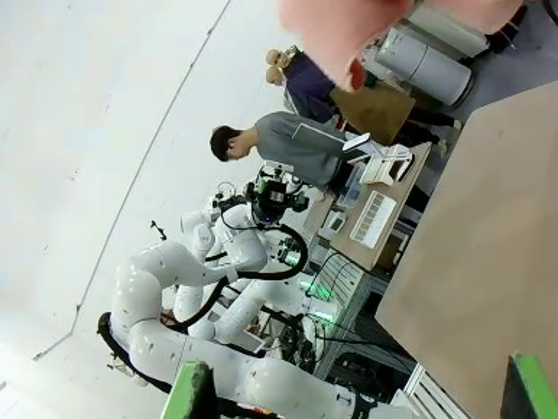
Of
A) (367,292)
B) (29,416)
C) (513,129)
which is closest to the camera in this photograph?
(513,129)

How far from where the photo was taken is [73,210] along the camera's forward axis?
13.167 ft

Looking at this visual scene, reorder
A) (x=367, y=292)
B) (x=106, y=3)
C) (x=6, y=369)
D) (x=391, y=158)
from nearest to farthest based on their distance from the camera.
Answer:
1. (x=367, y=292)
2. (x=391, y=158)
3. (x=6, y=369)
4. (x=106, y=3)

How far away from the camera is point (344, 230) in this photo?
8.508 feet

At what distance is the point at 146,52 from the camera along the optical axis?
3903mm

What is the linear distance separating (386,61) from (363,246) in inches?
81.75

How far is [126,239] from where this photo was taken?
4093 millimetres

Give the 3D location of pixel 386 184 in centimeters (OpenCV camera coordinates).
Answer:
(48.6, -11.6, 233.7)

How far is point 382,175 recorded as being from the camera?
2.397m

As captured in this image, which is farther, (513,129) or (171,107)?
(171,107)

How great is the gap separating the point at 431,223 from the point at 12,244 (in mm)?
3817

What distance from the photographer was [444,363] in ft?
2.685

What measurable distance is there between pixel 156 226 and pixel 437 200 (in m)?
3.174

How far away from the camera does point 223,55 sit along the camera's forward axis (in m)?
3.957

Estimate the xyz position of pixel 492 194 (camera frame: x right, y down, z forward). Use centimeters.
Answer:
(40.6, -3.1, 94.4)

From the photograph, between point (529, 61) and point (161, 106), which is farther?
point (161, 106)

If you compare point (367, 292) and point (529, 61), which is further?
point (529, 61)

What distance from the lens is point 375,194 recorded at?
2400 mm

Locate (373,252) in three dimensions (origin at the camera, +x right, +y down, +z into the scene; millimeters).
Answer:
(396, 179, 2166)

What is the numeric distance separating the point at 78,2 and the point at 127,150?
1287 mm

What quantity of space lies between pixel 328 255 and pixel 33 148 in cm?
257.9

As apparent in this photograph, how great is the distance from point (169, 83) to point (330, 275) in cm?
213.8

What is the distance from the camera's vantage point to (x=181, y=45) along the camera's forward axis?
3.917 metres
